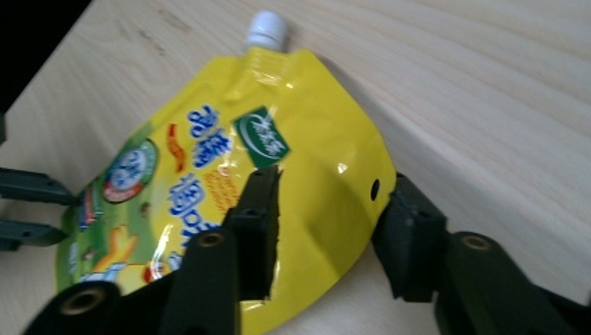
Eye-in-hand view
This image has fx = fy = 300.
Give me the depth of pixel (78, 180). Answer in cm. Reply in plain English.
The z-distance from the camera to pixel (78, 180) is 23.1 cm.
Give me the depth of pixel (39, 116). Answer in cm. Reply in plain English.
The z-distance from the camera to pixel (39, 116) is 29.1 cm.
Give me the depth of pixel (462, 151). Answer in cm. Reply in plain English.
The z-distance from the camera to pixel (462, 151) is 11.9 cm.
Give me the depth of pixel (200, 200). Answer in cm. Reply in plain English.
The z-distance from the camera to pixel (200, 200) is 14.3 cm.
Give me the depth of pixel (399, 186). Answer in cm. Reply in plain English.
The z-distance from the camera to pixel (399, 186) is 8.4 cm.
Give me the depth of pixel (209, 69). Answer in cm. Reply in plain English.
The z-distance from the camera to pixel (209, 69) is 18.6 cm.
